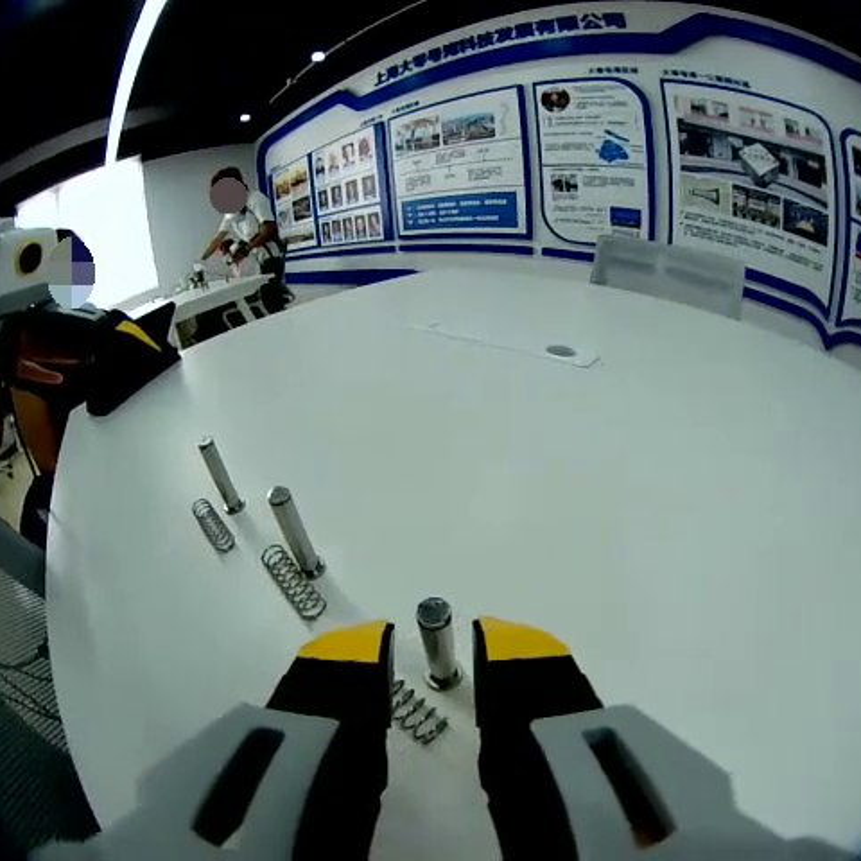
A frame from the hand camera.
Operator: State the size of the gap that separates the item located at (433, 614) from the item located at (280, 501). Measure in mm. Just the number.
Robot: 84
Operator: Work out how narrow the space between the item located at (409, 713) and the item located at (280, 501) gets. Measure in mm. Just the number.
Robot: 77
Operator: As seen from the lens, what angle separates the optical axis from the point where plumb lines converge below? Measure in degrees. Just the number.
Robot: 59
